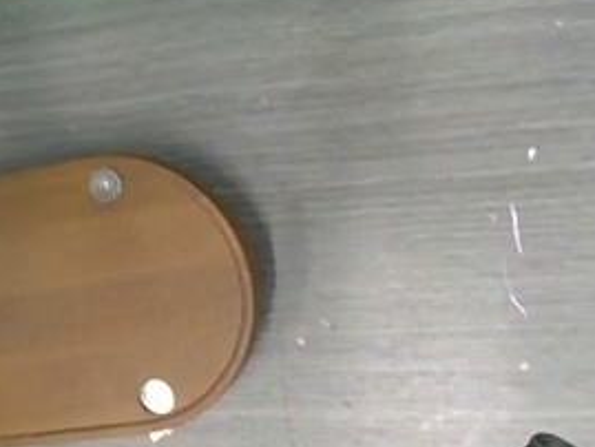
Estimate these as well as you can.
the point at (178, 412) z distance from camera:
335 mm.
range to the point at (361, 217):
341 mm.
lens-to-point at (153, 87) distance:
352 mm.
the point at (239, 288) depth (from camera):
325 mm.
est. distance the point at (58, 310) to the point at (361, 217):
113 mm.
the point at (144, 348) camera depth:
334 mm.
